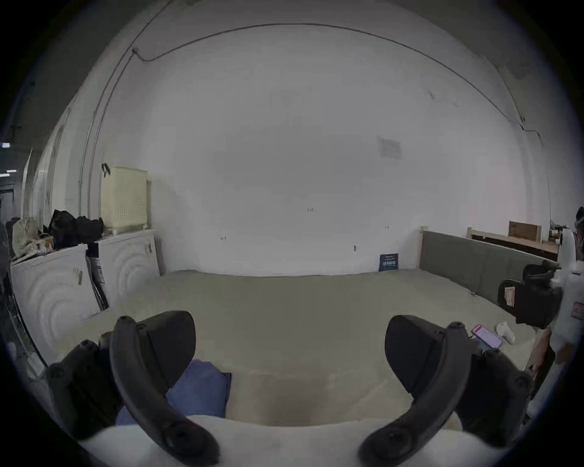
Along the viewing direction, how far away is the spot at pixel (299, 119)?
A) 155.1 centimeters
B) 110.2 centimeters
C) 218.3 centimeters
B)
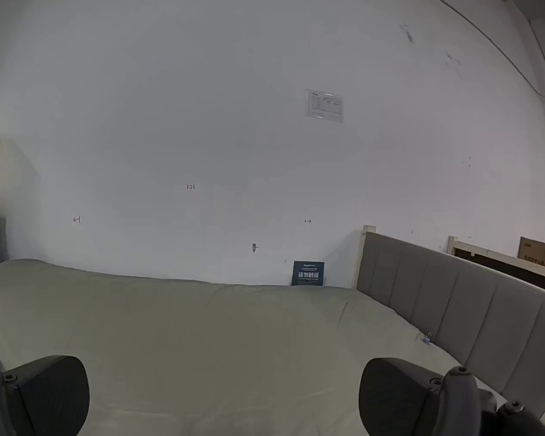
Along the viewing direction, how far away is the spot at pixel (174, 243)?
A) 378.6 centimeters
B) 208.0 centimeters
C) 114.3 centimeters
C)
